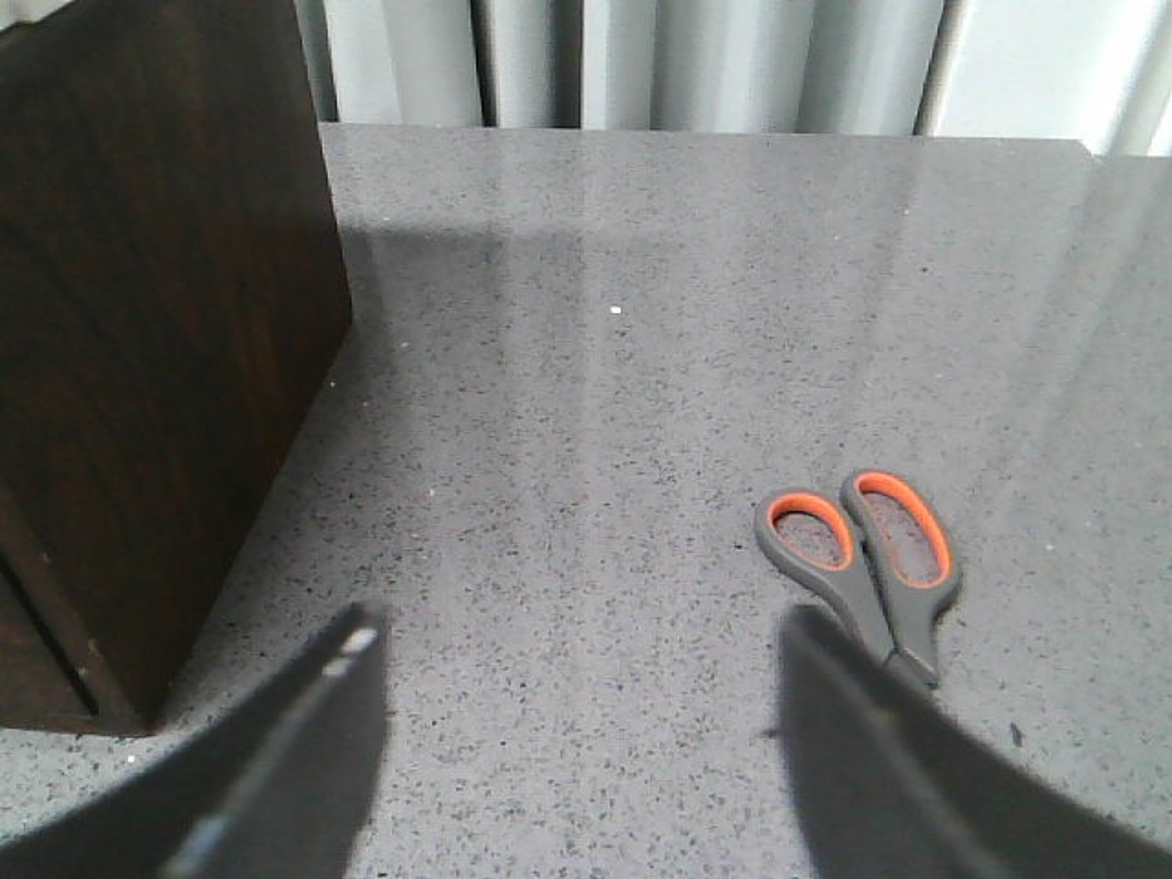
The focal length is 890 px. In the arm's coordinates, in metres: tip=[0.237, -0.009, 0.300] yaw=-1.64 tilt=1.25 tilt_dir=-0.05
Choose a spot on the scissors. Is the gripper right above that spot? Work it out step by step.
Scissors: pixel (889, 608)
Where the gripper would land: below the picture
Gap right in the picture ≈ 0.105 m
Gap up in the picture ≈ 0.147 m
Picture right, in the arm's axes = (cos(yaw), sin(yaw)) = (cos(-1.64), sin(-1.64)) = (-0.069, -0.998)
Picture up, in the arm's axes = (-sin(yaw), cos(yaw)) = (0.998, -0.069)
Move = gap right × picture right + gap up × picture up = 0.105 × (-0.069, -0.998) + 0.147 × (0.998, -0.069) = (0.139, -0.115) m
Goal = tip + move = (0.237, -0.009) + (0.139, -0.115) = (0.376, -0.124) m
Length of the move = √(0.139² + (-0.115)²) = 0.180 m
Lined up (within 0.02 m)? 0.180 ≥ 0.02, so no
